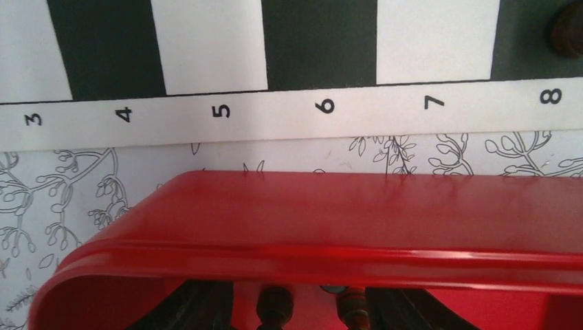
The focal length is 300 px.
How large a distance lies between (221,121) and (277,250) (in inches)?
2.36

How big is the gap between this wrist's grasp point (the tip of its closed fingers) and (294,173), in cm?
3.5

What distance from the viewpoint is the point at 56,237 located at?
0.429 ft

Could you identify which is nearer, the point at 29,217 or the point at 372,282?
the point at 372,282

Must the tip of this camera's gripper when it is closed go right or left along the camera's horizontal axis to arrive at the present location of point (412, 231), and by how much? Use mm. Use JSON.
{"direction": "right", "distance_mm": 27}

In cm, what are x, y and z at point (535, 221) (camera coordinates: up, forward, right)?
(-1.5, 7.5, 6.2)

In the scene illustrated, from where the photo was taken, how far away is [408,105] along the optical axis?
4.01 inches

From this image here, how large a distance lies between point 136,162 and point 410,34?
110 mm

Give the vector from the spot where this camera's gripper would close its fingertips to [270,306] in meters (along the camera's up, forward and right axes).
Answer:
(-0.023, 0.025, -0.011)

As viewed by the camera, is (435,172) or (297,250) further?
(435,172)

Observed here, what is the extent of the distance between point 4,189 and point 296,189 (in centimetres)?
12.7

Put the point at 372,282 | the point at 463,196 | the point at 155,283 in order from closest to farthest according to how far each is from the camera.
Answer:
1. the point at 372,282
2. the point at 463,196
3. the point at 155,283

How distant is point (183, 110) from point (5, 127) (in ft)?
0.24

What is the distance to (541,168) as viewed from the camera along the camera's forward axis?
0.11 metres

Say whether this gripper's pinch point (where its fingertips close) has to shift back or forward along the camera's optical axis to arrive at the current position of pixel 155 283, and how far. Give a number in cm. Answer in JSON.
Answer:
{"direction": "forward", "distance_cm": 2.6}

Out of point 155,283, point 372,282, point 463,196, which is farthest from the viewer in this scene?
point 155,283

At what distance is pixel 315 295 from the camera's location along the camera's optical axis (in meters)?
0.13

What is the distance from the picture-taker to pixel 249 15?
9.8 centimetres

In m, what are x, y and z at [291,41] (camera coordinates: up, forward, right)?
(0.041, 0.099, 0.000)

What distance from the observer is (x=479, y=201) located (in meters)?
0.09

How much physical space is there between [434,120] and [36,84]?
14.6 centimetres

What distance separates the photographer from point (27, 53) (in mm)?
107

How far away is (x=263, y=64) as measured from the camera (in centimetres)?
10.2

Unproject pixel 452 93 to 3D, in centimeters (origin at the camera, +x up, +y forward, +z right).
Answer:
(2.4, 10.0, 5.4)

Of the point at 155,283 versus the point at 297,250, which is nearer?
the point at 297,250

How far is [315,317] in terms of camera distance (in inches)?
5.10

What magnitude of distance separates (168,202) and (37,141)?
0.235 ft
